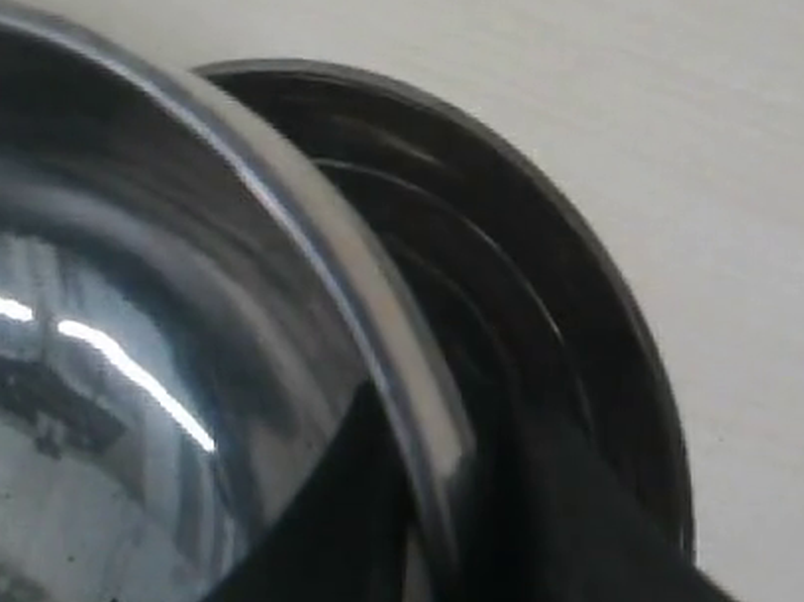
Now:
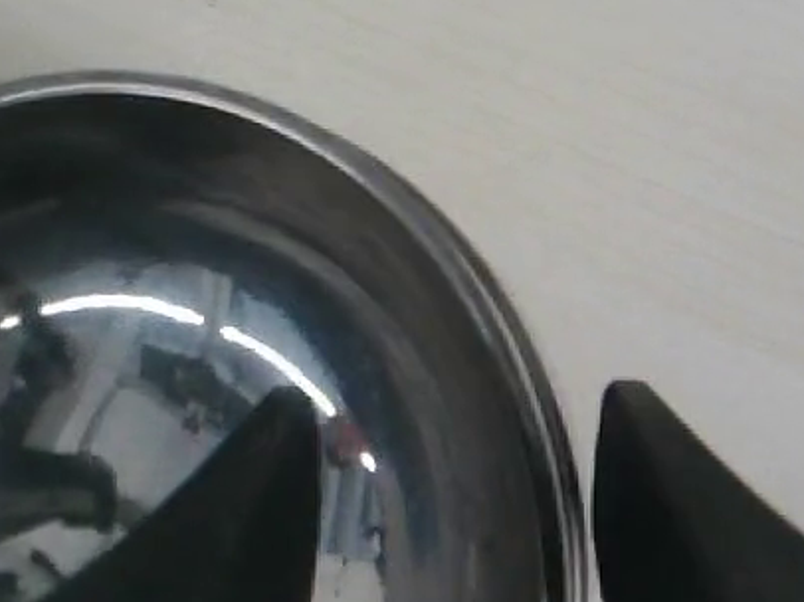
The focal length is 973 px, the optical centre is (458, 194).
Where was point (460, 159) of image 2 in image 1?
[519, 70]
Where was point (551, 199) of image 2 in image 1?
[610, 103]
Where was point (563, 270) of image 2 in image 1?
[624, 172]
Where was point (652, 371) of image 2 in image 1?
[716, 265]
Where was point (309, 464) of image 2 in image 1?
on the gripper
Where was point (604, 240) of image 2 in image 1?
[665, 141]
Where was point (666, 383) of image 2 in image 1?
[730, 276]
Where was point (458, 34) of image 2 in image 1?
out of view
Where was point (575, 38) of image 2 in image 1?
out of view
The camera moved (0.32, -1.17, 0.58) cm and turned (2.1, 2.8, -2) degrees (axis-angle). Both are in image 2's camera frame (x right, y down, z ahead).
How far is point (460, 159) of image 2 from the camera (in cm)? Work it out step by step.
In image 1: (519, 70)
Lens distortion: small
Without the rotation = (519, 70) rotated by (-2.1, -2.8, 2) degrees = (475, 108)
Disparity in y = 108 - 159 = -51 px
Pixels from centre = 108 - 194 = -86 px
Depth = (focal length * move down - pixels from centre * move ahead) / disparity = (973 * (-1.17) - (-86) * 0.58) / (-51) = (-1138.41 - (-49.88)) / (-51) = -1088.53 / (-51) = 21.3 cm
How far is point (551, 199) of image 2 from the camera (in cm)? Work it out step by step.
In image 1: (610, 103)
Lens distortion: small
Without the rotation = (610, 103) rotated by (-2.1, -2.8, 2) degrees = (564, 144)
Disparity in y = 144 - 199 = -55 px
Pixels from centre = 144 - 194 = -50 px
Depth = (focal length * move down - pixels from centre * move ahead) / disparity = (973 * (-1.17) - (-50) * 0.58) / (-55) = (-1138.41 - (-29)) / (-55) = -1109.41 / (-55) = 20.2 cm
